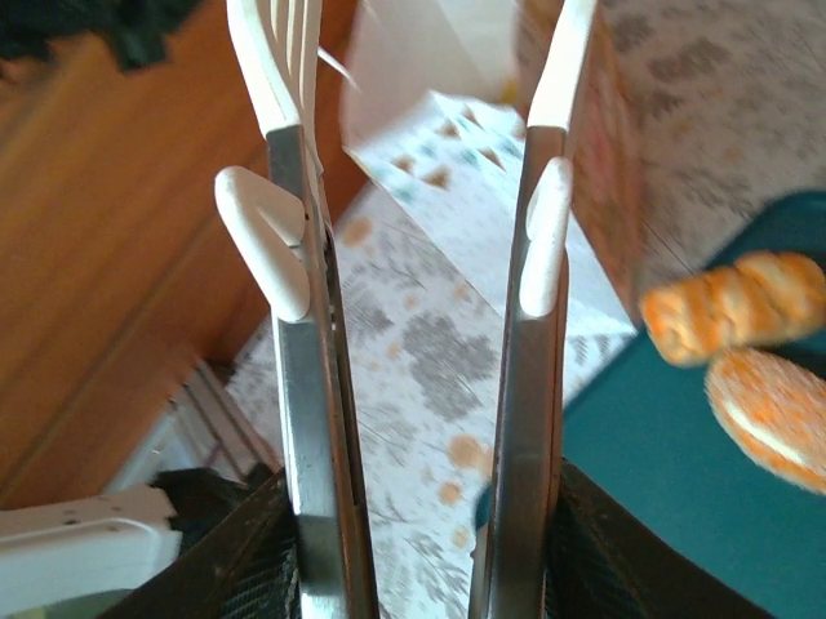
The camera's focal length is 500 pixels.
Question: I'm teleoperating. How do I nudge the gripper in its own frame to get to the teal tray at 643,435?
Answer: Right by 16.8 centimeters, down by 17.7 centimeters and forward by 22.1 centimeters.

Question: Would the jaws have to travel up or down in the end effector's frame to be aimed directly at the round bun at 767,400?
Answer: Down.

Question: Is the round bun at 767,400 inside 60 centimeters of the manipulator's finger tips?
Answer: Yep.

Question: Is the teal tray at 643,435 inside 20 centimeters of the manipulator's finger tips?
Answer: Nope.

